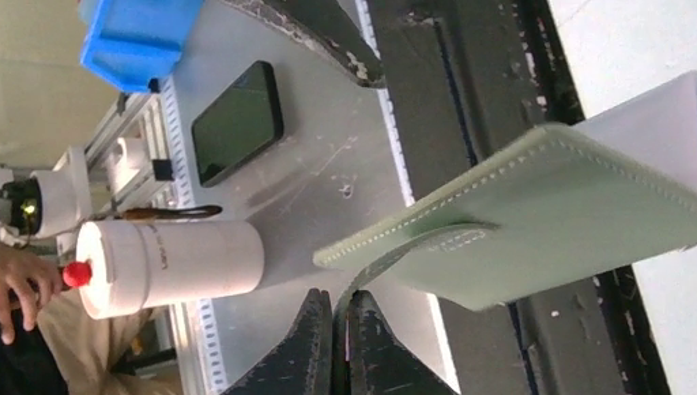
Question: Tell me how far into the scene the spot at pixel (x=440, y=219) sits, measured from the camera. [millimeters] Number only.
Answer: 154

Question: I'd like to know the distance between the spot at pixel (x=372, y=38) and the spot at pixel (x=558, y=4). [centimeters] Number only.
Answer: 16.0

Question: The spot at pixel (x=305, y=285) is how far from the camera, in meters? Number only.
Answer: 0.545

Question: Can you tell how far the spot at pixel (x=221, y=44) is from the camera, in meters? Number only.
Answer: 0.656

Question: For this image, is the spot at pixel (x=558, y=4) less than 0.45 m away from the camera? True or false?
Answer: True.

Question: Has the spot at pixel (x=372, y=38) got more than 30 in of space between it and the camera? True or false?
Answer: False.

